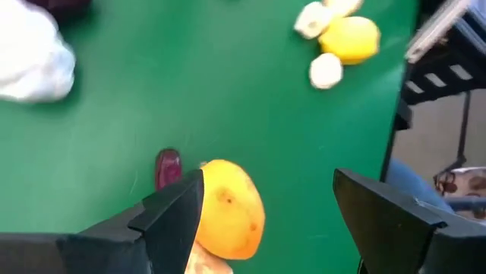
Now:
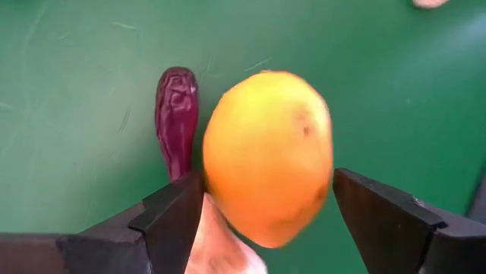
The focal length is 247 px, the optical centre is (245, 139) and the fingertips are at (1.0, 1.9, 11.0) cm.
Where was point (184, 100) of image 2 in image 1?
[173, 169]
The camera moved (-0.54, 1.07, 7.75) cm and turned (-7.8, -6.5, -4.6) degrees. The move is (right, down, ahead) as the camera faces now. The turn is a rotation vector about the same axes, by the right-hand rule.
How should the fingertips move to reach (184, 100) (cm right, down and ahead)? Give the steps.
Match in image 1: (173, 169)
Lens distortion: small
With the camera's turn undone = (173, 169) rotated by (7.8, 6.5, 4.6) degrees = (202, 130)
Parallax in y = 130 - 100 = 30 px
Pixels from centre = 130 - 139 = -9 px
Depth = (focal length × move down - pixels from centre × move ahead) / parallax = (247 × 1.07 - (-9) × 7.75) / 30 = (264.29 - (-69.75)) / 30 = 334.04 / 30 = 11.1 cm
Right of the camera = (x - centre x) × depth / focal length = (184 - 245) × 11.1 / 247 = -2.7 cm
Down from the camera = (y - centre y) × depth / focal length = (100 - 139) × 11.1 / 247 = -1.8 cm
From the fingertips = (right, down, depth) - fingertips = (-2.7, -1.8, 11.1) - (1.0, 1.9, 11.0) = (-3.7, -3.7, 0.1) cm
Between the fingers? no
